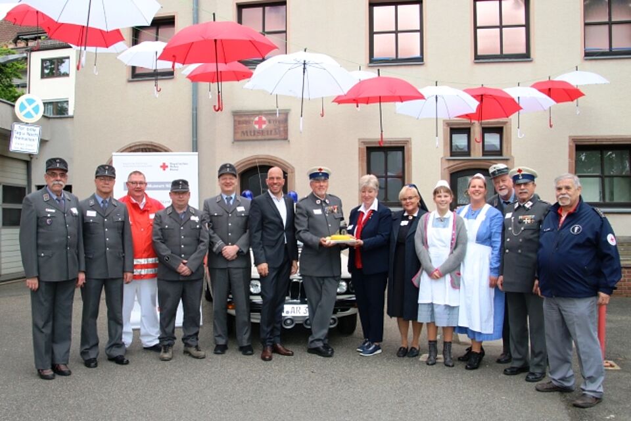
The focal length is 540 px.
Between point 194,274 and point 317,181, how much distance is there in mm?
1699

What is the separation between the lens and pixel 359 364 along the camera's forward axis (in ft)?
18.7

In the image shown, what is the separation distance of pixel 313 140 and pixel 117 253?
6946 millimetres

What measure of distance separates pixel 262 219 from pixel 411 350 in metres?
2.19

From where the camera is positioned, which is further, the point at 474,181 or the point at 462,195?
the point at 462,195

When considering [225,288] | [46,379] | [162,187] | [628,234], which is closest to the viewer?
[46,379]

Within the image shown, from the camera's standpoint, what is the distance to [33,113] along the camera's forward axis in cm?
1244

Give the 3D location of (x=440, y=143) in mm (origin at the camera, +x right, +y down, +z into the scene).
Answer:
(2703, -1448, 11797)

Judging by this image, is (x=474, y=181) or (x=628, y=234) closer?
(x=474, y=181)

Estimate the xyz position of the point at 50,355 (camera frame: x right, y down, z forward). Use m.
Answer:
(-2.56, 1.40, 5.27)

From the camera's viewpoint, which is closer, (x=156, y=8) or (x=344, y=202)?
(x=156, y=8)

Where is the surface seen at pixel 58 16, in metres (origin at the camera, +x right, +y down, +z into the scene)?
(-3.04, -2.29, 6.44)

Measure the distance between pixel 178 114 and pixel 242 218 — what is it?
286 inches

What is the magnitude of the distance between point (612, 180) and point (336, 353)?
28.3 feet

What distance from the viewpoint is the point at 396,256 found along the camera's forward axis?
5973 millimetres

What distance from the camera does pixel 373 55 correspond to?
480 inches

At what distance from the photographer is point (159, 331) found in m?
6.43

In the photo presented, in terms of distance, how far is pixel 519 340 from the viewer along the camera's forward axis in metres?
5.45

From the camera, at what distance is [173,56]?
7895 millimetres

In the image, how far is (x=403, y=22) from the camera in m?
12.2

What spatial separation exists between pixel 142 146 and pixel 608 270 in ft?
35.1

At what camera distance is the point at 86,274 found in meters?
5.61

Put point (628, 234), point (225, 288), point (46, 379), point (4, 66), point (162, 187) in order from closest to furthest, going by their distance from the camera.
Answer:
point (46, 379) < point (225, 288) < point (162, 187) < point (628, 234) < point (4, 66)
